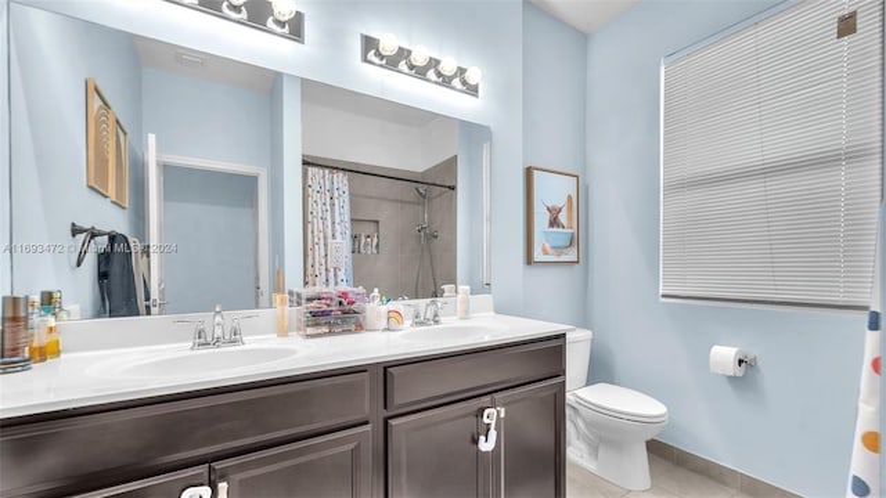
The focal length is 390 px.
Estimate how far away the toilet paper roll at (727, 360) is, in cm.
187.6
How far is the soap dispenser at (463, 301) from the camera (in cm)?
198.1
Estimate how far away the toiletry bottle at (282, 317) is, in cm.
147.1
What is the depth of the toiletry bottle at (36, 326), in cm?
105.6
